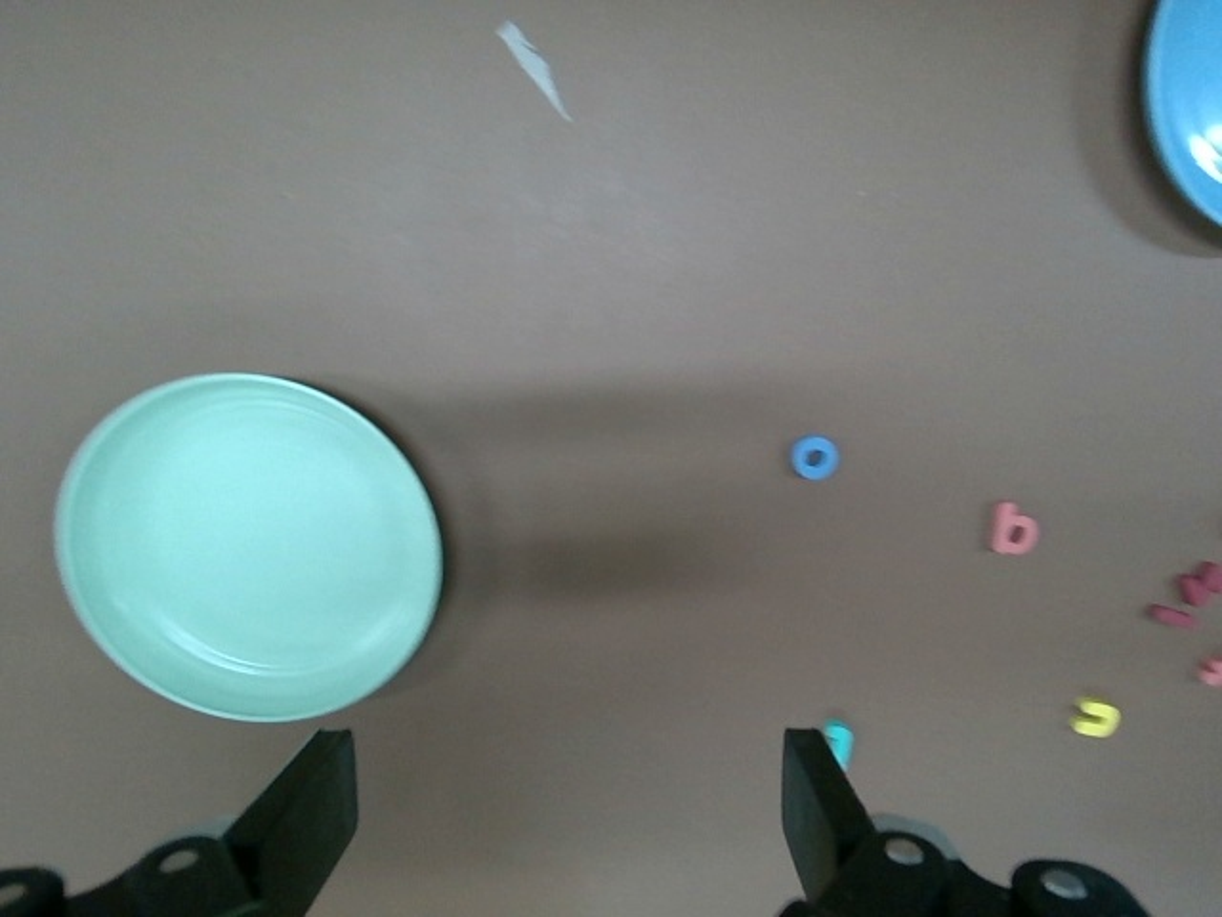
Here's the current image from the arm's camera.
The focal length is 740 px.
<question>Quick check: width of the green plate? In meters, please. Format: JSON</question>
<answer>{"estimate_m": 0.201}</answer>
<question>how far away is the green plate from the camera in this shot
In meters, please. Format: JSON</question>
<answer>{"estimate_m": 0.418}</answer>
